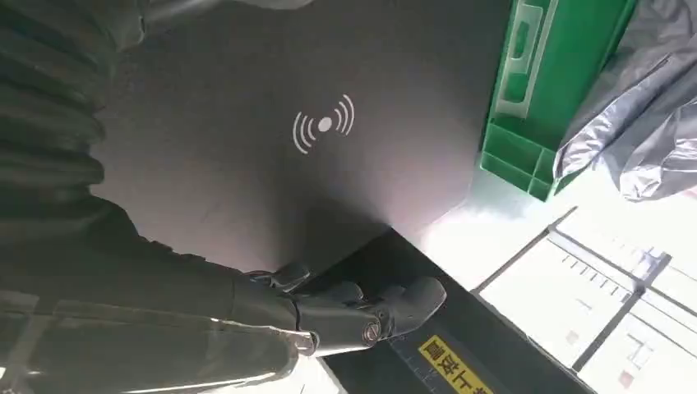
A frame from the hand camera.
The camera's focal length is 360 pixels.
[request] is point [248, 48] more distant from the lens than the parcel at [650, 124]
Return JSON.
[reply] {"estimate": false}
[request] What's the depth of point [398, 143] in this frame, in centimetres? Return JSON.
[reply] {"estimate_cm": 31.6}
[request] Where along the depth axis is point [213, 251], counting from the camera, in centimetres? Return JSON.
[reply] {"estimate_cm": 24.9}
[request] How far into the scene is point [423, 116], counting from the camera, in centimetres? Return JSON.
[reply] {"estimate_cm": 31.8}
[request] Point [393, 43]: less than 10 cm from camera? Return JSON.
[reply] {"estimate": false}
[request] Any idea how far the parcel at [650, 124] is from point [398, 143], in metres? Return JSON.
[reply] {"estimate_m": 0.191}
